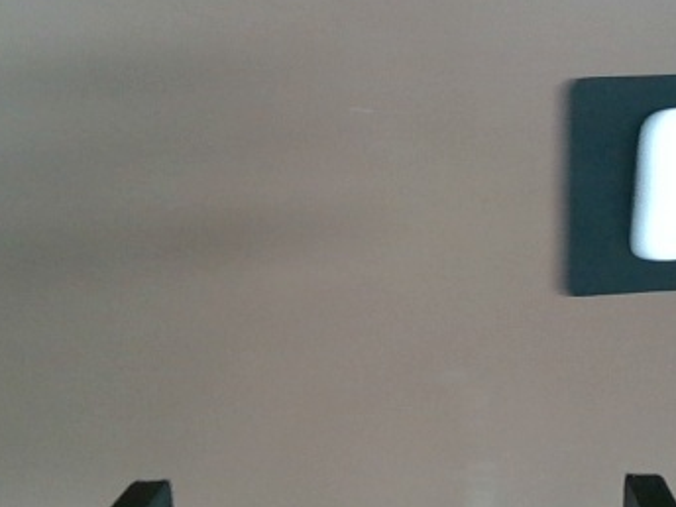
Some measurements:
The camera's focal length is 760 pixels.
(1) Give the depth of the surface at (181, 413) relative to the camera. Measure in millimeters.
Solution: 612 mm
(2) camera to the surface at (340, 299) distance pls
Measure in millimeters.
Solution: 566 mm
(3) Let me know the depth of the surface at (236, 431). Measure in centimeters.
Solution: 62 cm
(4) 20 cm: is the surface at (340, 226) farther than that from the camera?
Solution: yes
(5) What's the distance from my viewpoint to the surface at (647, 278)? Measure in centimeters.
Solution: 54 cm
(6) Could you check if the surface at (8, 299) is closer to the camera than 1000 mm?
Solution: yes
